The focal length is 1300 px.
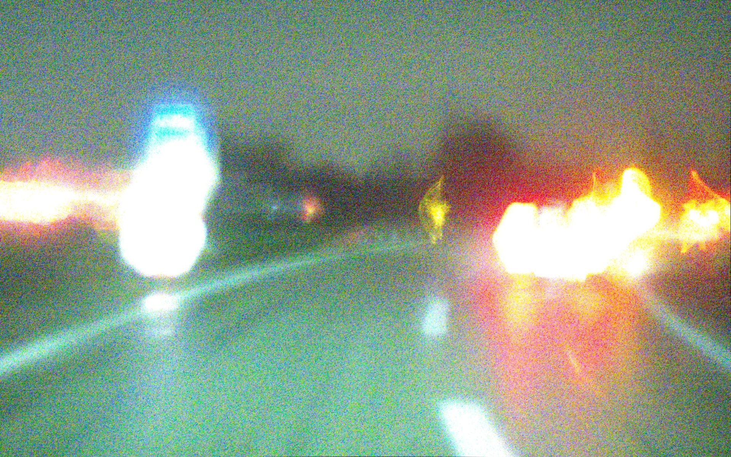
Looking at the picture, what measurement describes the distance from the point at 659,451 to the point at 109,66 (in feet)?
69.2

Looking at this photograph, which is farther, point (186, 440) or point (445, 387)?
point (445, 387)

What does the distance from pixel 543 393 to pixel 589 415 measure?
962 mm

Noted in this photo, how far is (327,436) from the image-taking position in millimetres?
8840

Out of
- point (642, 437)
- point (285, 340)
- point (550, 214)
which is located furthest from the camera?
point (550, 214)

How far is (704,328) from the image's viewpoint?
17.9m

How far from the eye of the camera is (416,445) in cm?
870

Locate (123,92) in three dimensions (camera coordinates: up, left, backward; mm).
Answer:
(2510, 4597, -25094)

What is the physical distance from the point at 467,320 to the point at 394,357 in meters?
4.95

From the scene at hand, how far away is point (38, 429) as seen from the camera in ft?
28.8

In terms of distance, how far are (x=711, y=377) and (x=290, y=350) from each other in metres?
4.44

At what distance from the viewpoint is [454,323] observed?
1768 centimetres

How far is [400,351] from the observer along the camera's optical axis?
14.1 m

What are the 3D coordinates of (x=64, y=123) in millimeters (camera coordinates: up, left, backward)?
(2116, 6314, -27596)

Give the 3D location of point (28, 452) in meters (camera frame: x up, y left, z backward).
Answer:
(-1.40, 2.06, -8.04)

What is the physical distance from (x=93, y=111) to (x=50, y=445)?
67.1ft

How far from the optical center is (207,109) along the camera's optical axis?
92.4ft

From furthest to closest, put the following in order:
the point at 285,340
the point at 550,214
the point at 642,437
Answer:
the point at 550,214, the point at 285,340, the point at 642,437

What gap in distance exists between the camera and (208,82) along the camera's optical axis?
92.2 ft

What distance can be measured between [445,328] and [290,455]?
9100mm

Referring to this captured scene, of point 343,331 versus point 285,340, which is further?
point 343,331

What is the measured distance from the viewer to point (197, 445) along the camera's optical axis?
832 cm

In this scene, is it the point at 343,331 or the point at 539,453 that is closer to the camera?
the point at 539,453
